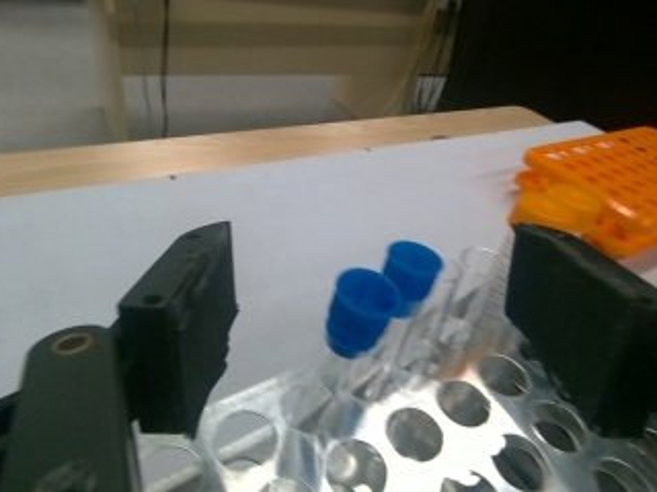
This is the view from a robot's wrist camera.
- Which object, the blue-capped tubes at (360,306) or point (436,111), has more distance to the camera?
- point (436,111)
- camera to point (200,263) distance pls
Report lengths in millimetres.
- approximately 81 mm
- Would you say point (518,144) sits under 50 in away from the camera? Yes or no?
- yes
